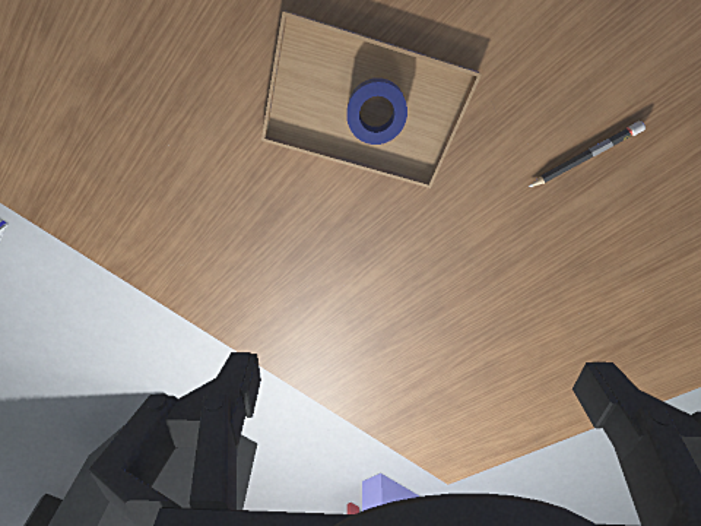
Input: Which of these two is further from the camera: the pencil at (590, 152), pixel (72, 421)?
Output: Pixel (72, 421)
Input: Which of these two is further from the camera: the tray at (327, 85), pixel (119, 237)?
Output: Pixel (119, 237)
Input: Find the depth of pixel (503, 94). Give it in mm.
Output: Roughly 369mm
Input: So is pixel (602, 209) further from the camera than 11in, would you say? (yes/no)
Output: Yes
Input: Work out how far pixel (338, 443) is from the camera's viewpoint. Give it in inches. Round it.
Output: Roughly 83in
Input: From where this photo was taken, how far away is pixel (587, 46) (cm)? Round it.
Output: Roughly 35cm
